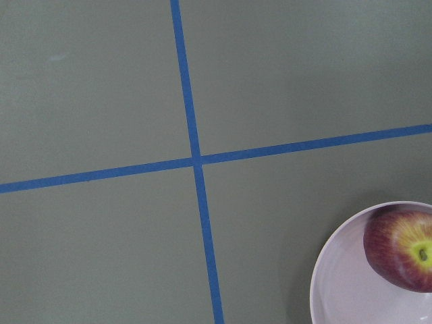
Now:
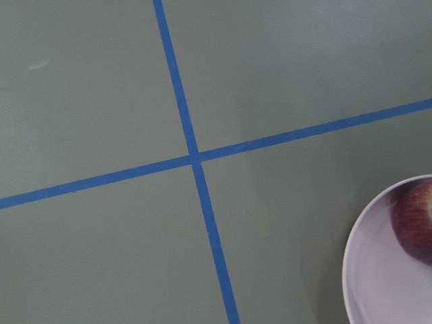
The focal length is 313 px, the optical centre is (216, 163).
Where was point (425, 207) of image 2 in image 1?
[390, 237]
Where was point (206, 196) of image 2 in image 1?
[204, 196]
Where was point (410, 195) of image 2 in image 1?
[381, 221]
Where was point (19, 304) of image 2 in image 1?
[40, 271]
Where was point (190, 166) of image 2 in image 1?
[192, 168]
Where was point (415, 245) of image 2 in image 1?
[377, 264]
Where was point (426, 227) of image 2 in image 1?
[388, 252]
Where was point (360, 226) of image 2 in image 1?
[335, 238]
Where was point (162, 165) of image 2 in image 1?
[166, 164]
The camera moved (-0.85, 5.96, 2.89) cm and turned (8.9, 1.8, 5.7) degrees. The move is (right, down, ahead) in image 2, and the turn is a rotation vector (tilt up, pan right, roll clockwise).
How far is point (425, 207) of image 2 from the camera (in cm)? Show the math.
In image 1: (390, 237)
Lens distortion: small
With the camera's turn undone = (390, 237) rotated by (-8.9, -1.8, -5.7) degrees = (394, 271)
Disparity in y = 271 - 207 = 64 px
Pixels from centre = 271 - 163 = 108 px
Depth = (focal length × move down - pixels from centre × move ahead) / disparity = (313 × 5.96 - 108 × 2.89) / 64 = (1865.48 - 312.12) / 64 = 1553.36 / 64 = 24.3 cm
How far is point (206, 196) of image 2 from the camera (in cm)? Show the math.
In image 1: (204, 196)
Lens distortion: small
With the camera's turn undone = (204, 196) rotated by (-8.9, -1.8, -5.7) degrees = (200, 248)
Disparity in y = 248 - 196 = 52 px
Pixels from centre = 248 - 163 = 85 px
Depth = (focal length × move down - pixels from centre × move ahead) / disparity = (313 × 5.96 - 85 × 2.89) / 52 = (1865.48 - 245.65) / 52 = 1619.83 / 52 = 31.2 cm
